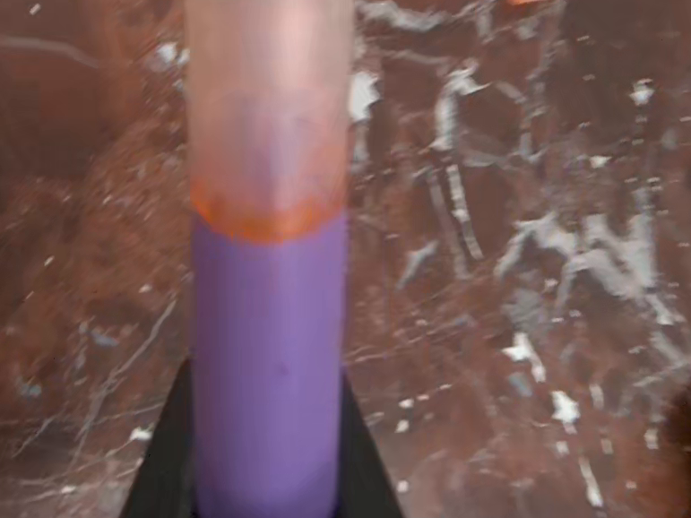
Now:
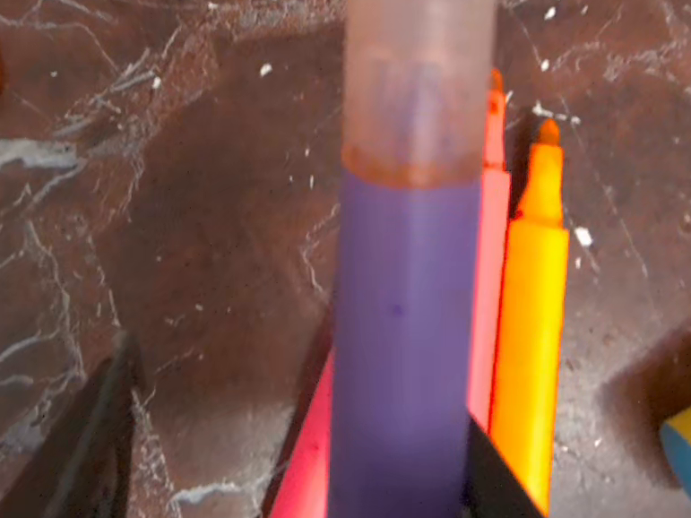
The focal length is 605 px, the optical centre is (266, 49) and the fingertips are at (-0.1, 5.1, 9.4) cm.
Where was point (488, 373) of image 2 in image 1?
out of view
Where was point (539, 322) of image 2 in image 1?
out of view
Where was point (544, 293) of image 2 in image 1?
out of view
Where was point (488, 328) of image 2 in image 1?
out of view
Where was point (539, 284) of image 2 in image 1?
out of view
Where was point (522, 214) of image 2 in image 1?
out of view
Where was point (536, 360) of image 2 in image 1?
out of view
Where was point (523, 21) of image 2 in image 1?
[380, 439]
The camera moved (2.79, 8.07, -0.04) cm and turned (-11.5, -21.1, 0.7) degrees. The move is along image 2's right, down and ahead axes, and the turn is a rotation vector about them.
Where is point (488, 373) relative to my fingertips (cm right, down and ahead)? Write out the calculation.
In image 1: out of view, so can't triangulate
Depth by eye ≈ 15.1 cm
Right of the camera ≈ 5.6 cm
Down from the camera ≈ 7.6 cm
From the fingertips = (right, down, depth) − fingertips = (5.6, 7.6, 15.1) − (-0.1, 5.1, 9.4) = (5.7, 2.5, 5.7) cm
Between the fingers? no
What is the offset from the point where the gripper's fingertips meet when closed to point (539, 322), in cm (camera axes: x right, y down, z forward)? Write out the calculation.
In image 1: out of view, so can't triangulate
Depth by eye ≈ 15.0 cm
Right of the camera ≈ 6.8 cm
Down from the camera ≈ 6.3 cm
From the fingertips = (right, down, depth) − fingertips = (6.8, 6.3, 15.0) − (-0.1, 5.1, 9.4) = (6.9, 1.2, 5.6) cm
Between the fingers? no
